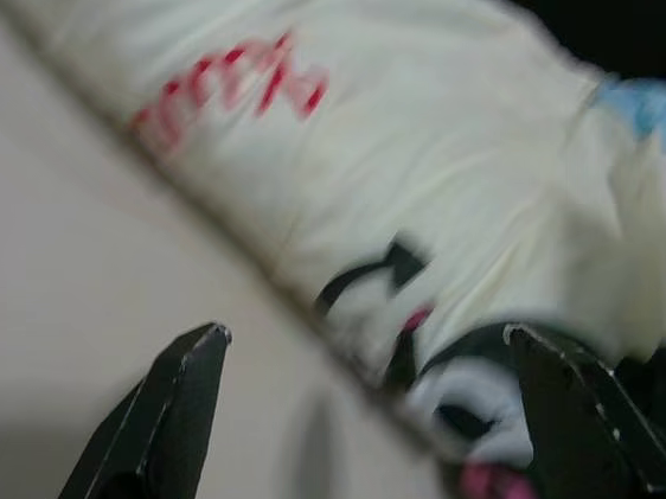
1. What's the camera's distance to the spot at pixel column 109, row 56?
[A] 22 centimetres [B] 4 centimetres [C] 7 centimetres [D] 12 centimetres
A
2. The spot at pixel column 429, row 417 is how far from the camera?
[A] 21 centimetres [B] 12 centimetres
A
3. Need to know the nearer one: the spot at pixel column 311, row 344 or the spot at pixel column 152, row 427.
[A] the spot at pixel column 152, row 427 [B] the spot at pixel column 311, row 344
A
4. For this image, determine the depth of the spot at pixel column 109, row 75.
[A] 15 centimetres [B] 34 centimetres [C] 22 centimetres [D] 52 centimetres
C
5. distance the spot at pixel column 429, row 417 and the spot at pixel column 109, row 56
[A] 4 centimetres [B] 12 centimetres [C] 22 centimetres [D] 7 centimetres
C
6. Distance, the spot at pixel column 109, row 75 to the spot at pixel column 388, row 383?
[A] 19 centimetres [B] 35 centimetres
A
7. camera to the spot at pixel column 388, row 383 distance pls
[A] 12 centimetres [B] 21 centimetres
B
